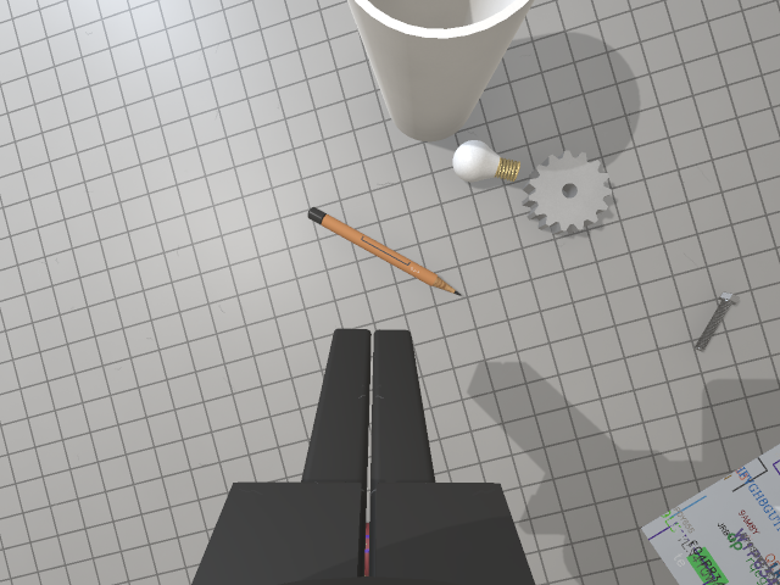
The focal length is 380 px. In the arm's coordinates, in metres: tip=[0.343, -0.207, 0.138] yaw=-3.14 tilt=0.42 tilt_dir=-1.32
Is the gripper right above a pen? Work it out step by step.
Pen: pixel (378, 250)
Where the gripper would land: (389, 329)
Error right in the picture ~ -0.008 m
Error up in the picture ~ 0.047 m
Picture right, in the arm's axes = (cos(yaw), sin(yaw)) = (cos(-3.14), sin(-3.14)) = (-1.000, -0.002)
Picture up, in the arm's axes = (-sin(yaw), cos(yaw)) = (0.002, -1.000)
Move = error right * picture right + error up * picture up = -0.008 * (-1.000, -0.002) + 0.047 * (0.002, -1.000) = (0.008, -0.047) m
Target = tip + move = (0.343, -0.207) + (0.008, -0.047) = (0.351, -0.254) m
Distance to move = sqrt(0.008**2 + (-0.047)**2) = 0.048 m
Lined up (within 0.02 m)? 0.048 >= 0.02, so no
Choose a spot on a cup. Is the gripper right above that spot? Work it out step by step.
Cup: pixel (435, 60)
Where the gripper would land: (389, 329)
Error right in the picture ~ 0.019 m
Error up in the picture ~ 0.106 m
Picture right, in the arm's axes = (cos(yaw), sin(yaw)) = (cos(-3.14), sin(-3.14)) = (-1.000, -0.002)
Picture up, in the arm's axes = (-sin(yaw), cos(yaw)) = (0.002, -1.000)
Move = error right * picture right + error up * picture up = 0.019 * (-1.000, -0.002) + 0.106 * (0.002, -1.000) = (-0.019, -0.106) m
Target = tip + move = (0.343, -0.207) + (-0.019, -0.106) = (0.324, -0.313) m
Distance to move = sqrt((-0.019)**2 + (-0.106)**2) = 0.108 m
Lined up (within 0.02 m)? 0.108 >= 0.02, so no
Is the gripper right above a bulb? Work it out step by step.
Bulb: pixel (483, 163)
Where the gripper would land: (389, 329)
Error right in the picture ~ 0.050 m
Error up in the picture ~ 0.095 m
Picture right, in the arm's axes = (cos(yaw), sin(yaw)) = (cos(-3.14), sin(-3.14)) = (-1.000, -0.002)
Picture up, in the arm's axes = (-sin(yaw), cos(yaw)) = (0.002, -1.000)
Move = error right * picture right + error up * picture up = 0.050 * (-1.000, -0.002) + 0.095 * (0.002, -1.000) = (-0.050, -0.095) m
Target = tip + move = (0.343, -0.207) + (-0.050, -0.095) = (0.293, -0.302) m
Distance to move = sqrt((-0.050)**2 + (-0.095)**2) = 0.107 m
Lined up (within 0.02 m)? 0.107 >= 0.02, so no
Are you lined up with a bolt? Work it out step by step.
Bolt: pixel (716, 319)
Where the gripper would land: (389, 329)
Error right in the picture ~ 0.187 m
Error up in the picture ~ 0.013 m
Picture right, in the arm's axes = (cos(yaw), sin(yaw)) = (cos(-3.14), sin(-3.14)) = (-1.000, -0.002)
Picture up, in the arm's axes = (-sin(yaw), cos(yaw)) = (0.002, -1.000)
Move = error right * picture right + error up * picture up = 0.187 * (-1.000, -0.002) + 0.013 * (0.002, -1.000) = (-0.187, -0.013) m
Target = tip + move = (0.343, -0.207) + (-0.187, -0.013) = (0.156, -0.220) m
Distance to move = sqrt((-0.187)**2 + (-0.013)**2) = 0.187 m
Lined up (within 0.02 m)? 0.187 >= 0.02, so no
